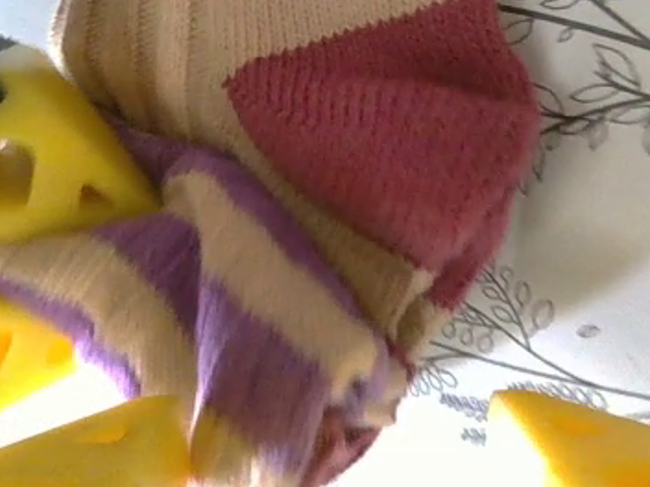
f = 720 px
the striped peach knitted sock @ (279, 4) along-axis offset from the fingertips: 4.0 cm.
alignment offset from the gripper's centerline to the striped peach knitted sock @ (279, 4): Left: 0.8 cm, up: 4.5 cm.
